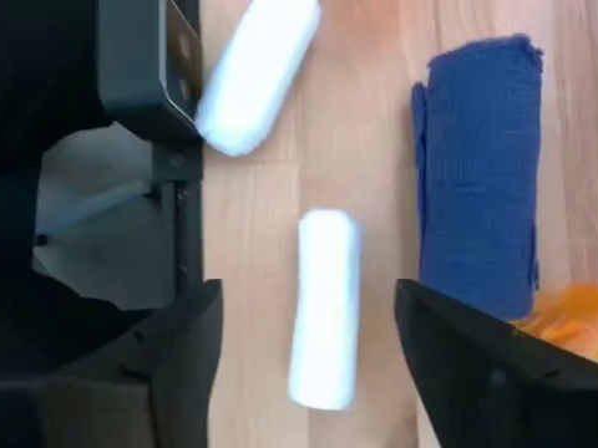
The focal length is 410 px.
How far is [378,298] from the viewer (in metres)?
0.198

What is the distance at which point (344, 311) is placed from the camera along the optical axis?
18.0 centimetres

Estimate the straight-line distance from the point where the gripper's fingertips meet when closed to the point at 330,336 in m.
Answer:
0.076

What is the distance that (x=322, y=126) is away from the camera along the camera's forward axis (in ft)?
0.672

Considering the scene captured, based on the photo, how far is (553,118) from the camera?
203 millimetres

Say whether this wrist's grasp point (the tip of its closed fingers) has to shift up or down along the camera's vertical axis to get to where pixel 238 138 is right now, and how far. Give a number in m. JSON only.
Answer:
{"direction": "up", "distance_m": 0.058}

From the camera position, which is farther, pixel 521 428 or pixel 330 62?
pixel 330 62

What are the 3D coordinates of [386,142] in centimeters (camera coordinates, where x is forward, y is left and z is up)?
(20.4, -4.3, 4.0)

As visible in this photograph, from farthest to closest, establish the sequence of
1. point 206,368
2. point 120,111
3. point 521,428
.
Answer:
point 120,111 > point 206,368 > point 521,428

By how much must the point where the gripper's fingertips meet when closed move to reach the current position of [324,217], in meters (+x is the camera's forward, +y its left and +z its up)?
(0.075, -0.009, 0.022)

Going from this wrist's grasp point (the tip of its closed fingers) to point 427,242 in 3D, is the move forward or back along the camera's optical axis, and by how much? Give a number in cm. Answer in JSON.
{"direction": "forward", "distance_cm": 6.6}

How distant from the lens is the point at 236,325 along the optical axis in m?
0.198

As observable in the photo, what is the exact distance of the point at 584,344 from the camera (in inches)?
6.37

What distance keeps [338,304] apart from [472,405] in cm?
10.6

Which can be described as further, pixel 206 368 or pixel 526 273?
pixel 526 273

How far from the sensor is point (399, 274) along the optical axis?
19.8cm

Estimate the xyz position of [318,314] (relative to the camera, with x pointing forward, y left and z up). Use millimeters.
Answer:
(179, -8, -40)

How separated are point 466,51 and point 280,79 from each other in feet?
0.260

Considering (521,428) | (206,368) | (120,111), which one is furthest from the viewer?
(120,111)

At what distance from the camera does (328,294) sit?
0.590 ft

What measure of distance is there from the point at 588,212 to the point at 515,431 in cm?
17.4

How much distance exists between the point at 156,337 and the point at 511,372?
58 mm

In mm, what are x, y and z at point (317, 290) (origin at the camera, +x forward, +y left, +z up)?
(181, -8, -30)

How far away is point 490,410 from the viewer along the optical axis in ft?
0.229

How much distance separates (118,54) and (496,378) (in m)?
0.168

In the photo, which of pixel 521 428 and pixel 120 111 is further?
pixel 120 111

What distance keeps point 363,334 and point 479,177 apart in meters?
0.088
